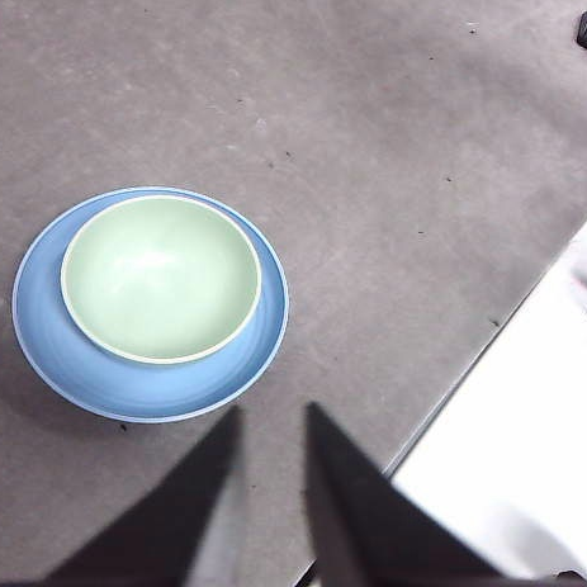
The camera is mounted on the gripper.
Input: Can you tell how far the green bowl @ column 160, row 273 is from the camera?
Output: About 18.0 inches
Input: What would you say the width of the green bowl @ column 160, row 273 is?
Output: About 5.3 inches
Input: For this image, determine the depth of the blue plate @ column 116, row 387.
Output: About 15.1 inches
